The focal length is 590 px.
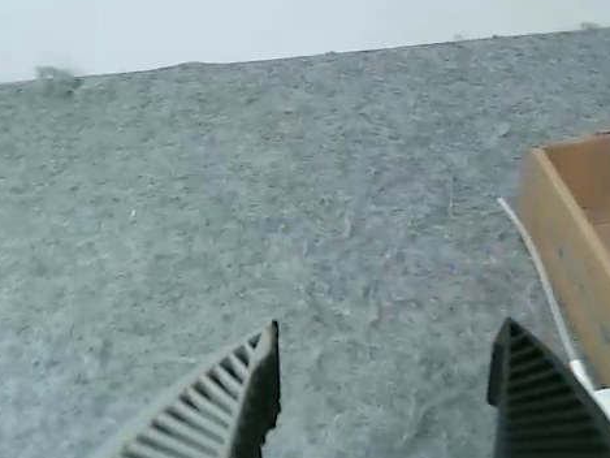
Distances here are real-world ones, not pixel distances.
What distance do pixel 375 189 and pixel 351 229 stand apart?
33mm

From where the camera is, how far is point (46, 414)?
0.229 metres

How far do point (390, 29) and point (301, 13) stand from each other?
0.063m

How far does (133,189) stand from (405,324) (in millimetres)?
157

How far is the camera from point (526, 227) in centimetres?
28.0

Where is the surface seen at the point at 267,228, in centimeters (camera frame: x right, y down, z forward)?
(-1.8, 0.0, 28.3)

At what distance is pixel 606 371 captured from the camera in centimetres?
22.2

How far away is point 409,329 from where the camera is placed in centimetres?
24.4

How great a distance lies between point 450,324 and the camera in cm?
24.7

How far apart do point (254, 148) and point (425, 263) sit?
0.386 ft

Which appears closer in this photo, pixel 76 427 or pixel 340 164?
pixel 76 427

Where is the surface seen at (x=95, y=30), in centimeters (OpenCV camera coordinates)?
(-14.1, -13.4, 41.0)

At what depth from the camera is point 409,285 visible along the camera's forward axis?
0.852 ft

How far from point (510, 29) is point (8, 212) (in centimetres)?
33.5

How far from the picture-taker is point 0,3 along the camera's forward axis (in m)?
0.401

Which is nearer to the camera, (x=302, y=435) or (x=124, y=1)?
(x=302, y=435)

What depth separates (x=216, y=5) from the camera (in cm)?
39.9

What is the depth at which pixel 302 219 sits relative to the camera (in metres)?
0.287

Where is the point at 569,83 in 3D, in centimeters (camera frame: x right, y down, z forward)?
(16.1, -8.8, 35.4)

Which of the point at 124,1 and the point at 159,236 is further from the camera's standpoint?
the point at 124,1

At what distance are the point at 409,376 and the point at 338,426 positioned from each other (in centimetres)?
3.4
